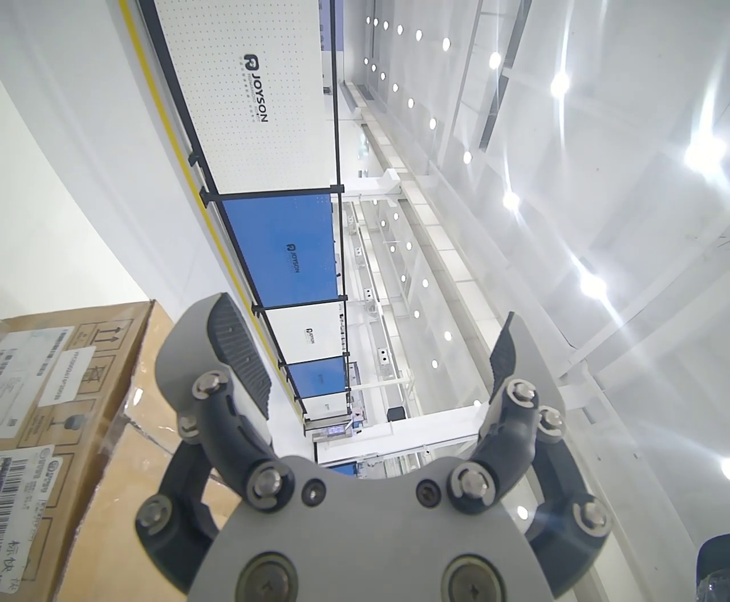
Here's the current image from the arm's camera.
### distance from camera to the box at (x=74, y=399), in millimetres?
182 millimetres

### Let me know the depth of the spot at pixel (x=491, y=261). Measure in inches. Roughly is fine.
227 inches

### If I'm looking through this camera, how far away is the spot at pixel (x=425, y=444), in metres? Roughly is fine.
5.73 metres

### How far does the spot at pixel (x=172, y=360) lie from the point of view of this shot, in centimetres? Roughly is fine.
8 centimetres

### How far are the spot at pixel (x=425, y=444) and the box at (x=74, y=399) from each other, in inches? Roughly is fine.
254 inches

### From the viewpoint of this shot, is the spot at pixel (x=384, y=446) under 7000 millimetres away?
yes

